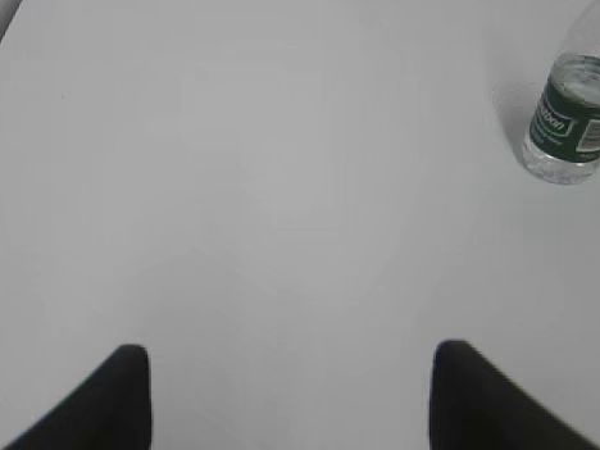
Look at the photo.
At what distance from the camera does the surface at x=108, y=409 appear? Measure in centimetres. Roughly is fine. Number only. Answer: 9
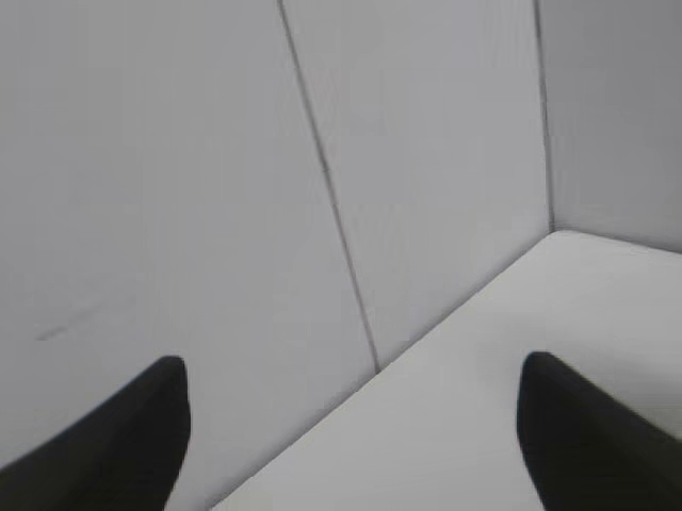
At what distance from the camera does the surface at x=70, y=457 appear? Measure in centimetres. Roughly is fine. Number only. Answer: 7
